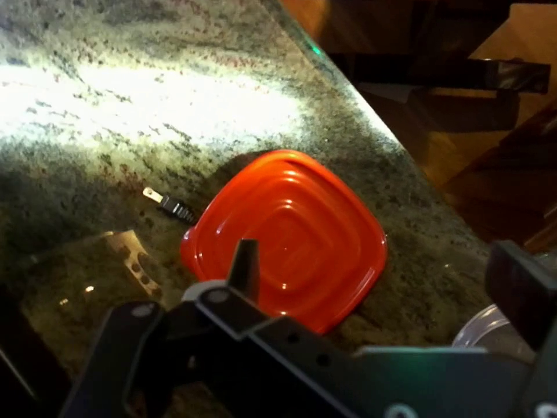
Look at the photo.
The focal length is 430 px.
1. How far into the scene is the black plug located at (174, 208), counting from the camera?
38.7 centimeters.
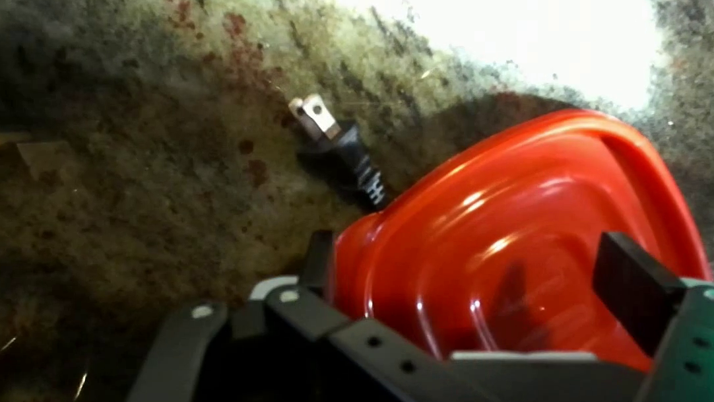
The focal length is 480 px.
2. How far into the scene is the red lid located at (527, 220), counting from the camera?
20.4 centimeters.
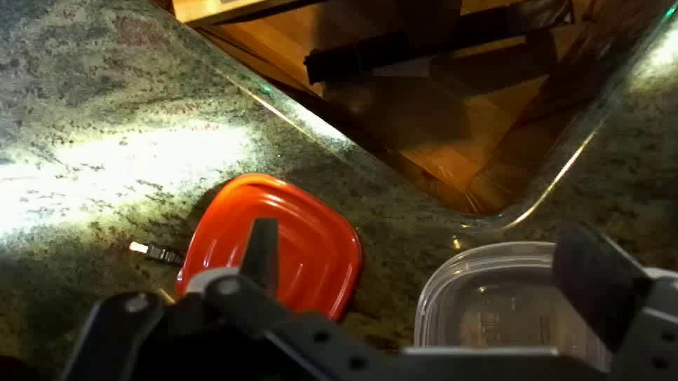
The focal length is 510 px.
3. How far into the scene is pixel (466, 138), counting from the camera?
129.7 centimeters.
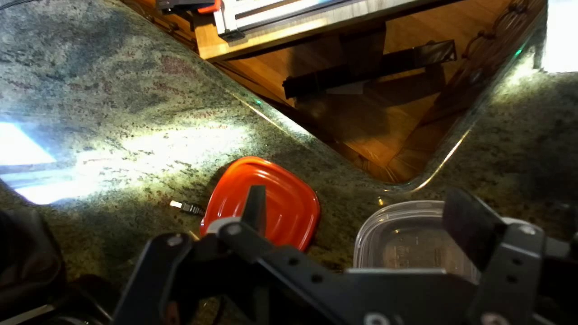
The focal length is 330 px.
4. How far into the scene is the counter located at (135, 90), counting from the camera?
52.9 centimeters.
